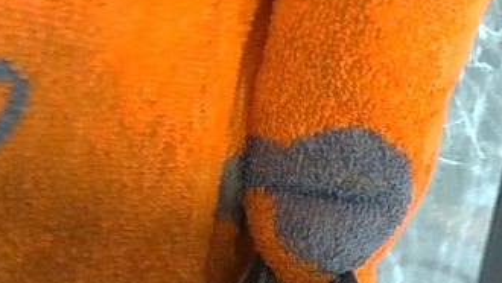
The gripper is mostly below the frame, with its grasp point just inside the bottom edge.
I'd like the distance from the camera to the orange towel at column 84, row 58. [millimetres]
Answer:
97 millimetres
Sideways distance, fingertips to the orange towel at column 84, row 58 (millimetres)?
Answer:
34 millimetres to the left
